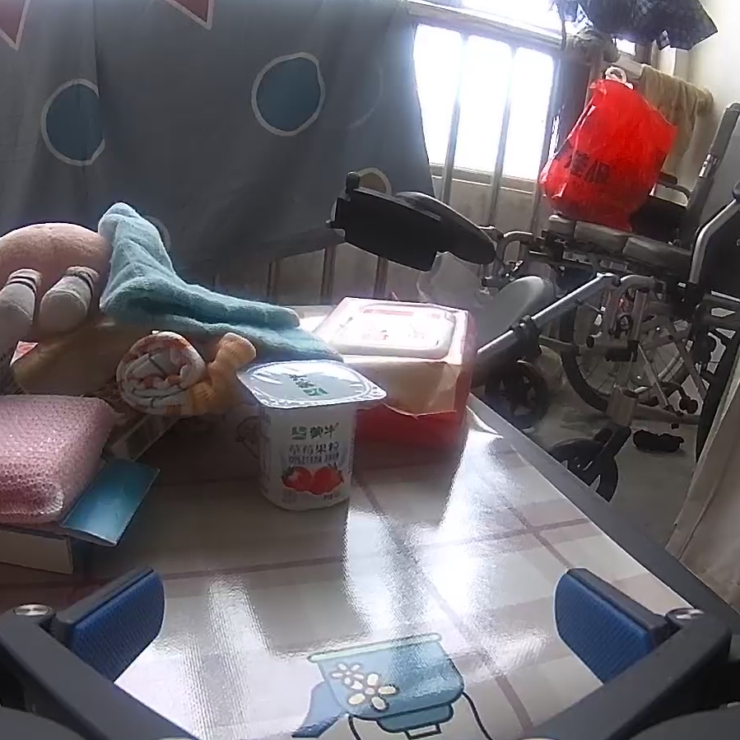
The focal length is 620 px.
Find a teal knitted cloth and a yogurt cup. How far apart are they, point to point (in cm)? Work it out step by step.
Teal knitted cloth: at (144, 290), depth ≈ 31.8 cm
Yogurt cup: at (309, 402), depth ≈ 29.7 cm
Gap across the image ≈ 11.3 cm
Depth gap = 31.8 - 29.7 = 2.1 cm
Distance = √(gap across the image² + depth gap²) = √(11.3² + 2.1²) = 11.5 cm
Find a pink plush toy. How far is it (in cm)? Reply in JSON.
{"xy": [34, 286], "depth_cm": 31.8}
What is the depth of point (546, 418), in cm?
155.4
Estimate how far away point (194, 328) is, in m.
0.33
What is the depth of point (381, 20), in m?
1.34
